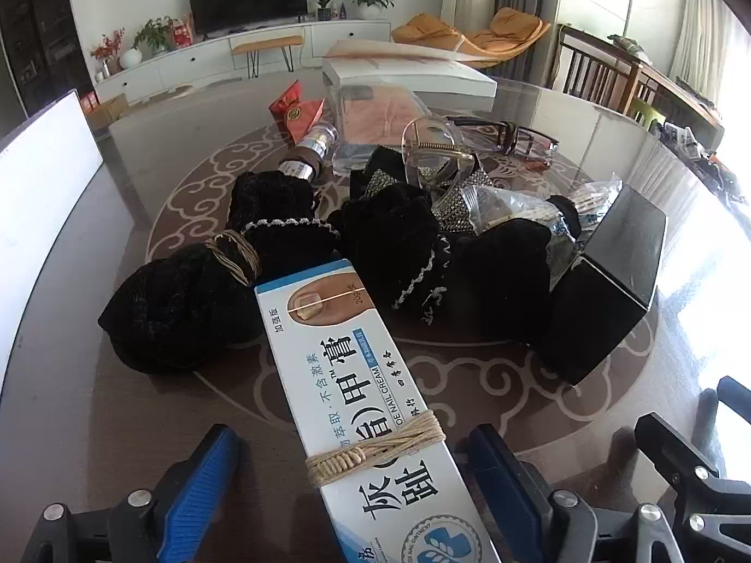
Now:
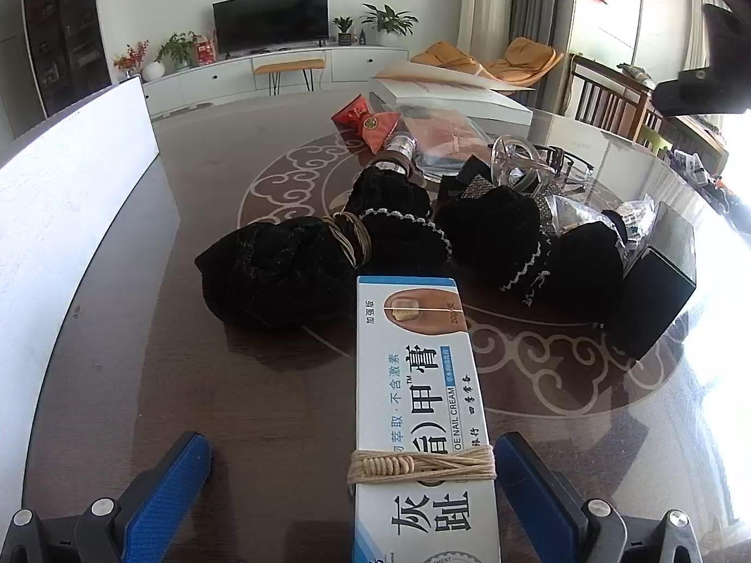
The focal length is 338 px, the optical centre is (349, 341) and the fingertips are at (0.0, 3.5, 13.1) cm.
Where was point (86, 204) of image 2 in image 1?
[24, 236]
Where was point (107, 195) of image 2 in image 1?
[45, 221]
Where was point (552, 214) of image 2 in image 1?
[469, 210]
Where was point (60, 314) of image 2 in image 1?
[7, 346]
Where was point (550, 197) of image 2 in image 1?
[469, 189]
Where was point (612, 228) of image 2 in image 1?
[554, 220]
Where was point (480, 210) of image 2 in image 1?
[361, 220]
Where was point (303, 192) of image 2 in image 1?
[213, 201]
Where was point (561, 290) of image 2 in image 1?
[468, 307]
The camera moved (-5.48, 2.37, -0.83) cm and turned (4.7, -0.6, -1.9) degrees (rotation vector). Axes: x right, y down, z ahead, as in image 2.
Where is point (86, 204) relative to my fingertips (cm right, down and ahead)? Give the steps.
Match in image 1: (24, 236)
Lens distortion: too large to triangulate
Depth ~ 17.3 cm
Right of the camera ~ -19.0 cm
Down from the camera ~ -9.9 cm
Offset = (right, down, depth) - fingertips = (-19.0, -9.9, 17.3) - (0.0, 3.5, 13.1) = (-19.0, -13.4, 4.2) cm
Between the fingers? no
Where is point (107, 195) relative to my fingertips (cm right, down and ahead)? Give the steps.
Match in image 1: (45, 221)
Lens distortion: too large to triangulate
Depth ~ 20.1 cm
Right of the camera ~ -19.5 cm
Down from the camera ~ -11.8 cm
Offset = (right, down, depth) - fingertips = (-19.5, -11.8, 20.1) - (0.0, 3.5, 13.1) = (-19.5, -15.3, 7.0) cm
Between the fingers? no
